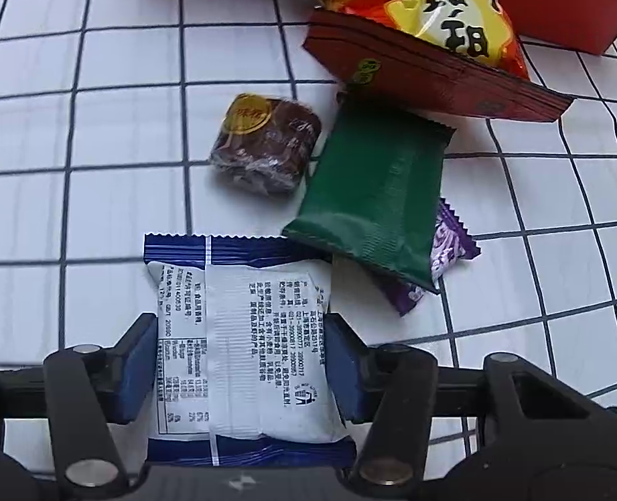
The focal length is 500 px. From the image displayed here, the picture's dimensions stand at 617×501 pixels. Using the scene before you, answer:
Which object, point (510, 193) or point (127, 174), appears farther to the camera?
point (510, 193)

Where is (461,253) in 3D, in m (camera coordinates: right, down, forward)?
(0.060, 0.002, 0.190)

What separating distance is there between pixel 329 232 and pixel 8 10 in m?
0.200

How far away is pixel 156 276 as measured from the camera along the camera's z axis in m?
0.164

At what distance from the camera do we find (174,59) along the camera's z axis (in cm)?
20.7

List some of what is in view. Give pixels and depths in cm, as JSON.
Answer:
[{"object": "yellow-orange chip bag", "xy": [419, 7], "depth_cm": 16.7}, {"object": "green packet", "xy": [372, 187], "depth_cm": 17.3}, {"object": "purple candy", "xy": [443, 251], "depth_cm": 18.7}, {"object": "dark red flat pouch", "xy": [433, 77], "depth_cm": 17.5}, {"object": "dark round cake", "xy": [265, 144], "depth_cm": 17.1}]

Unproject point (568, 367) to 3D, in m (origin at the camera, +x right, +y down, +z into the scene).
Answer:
(0.114, 0.052, 0.194)

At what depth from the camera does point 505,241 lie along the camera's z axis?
0.682ft

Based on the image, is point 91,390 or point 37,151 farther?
point 37,151

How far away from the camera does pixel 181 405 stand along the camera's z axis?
140 mm

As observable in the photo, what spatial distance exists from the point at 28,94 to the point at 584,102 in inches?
11.54

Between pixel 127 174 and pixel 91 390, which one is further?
pixel 127 174

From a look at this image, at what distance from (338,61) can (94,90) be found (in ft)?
0.347

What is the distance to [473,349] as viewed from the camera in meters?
0.188

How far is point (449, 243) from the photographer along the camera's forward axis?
0.189 m

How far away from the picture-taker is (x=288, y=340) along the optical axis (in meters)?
0.150

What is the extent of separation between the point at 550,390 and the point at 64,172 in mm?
180

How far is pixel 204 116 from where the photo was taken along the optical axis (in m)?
0.200
